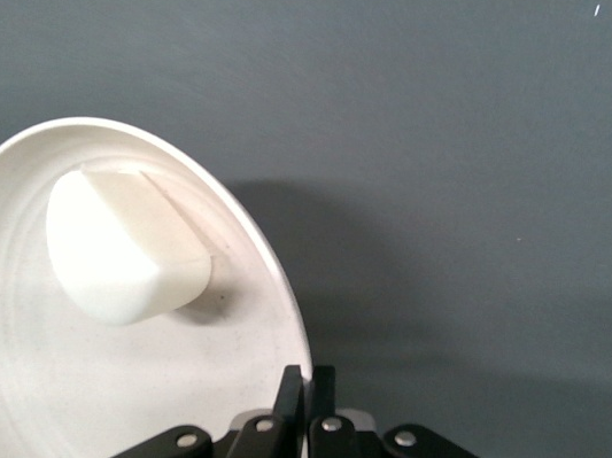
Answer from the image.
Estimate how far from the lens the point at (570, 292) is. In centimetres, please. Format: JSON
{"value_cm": 22.1}

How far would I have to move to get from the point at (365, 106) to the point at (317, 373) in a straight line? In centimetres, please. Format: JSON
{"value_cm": 14.4}

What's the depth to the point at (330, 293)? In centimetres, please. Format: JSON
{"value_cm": 25.4}

